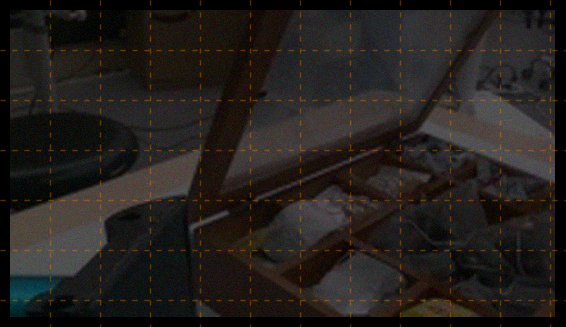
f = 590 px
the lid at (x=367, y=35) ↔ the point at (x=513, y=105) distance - 250.7 cm
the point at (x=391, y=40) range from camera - 37.5 cm
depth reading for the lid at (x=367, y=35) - 35.0 cm
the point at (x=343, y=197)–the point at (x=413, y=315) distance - 13.8 cm
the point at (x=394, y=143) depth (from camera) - 50.0 cm
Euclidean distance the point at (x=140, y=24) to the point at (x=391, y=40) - 233.2 cm
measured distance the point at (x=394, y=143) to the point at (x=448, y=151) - 4.7 cm
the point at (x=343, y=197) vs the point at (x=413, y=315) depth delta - 12.4 cm
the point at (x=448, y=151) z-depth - 49.4 cm
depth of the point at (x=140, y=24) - 256.3 cm
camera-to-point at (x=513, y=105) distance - 263.7 cm
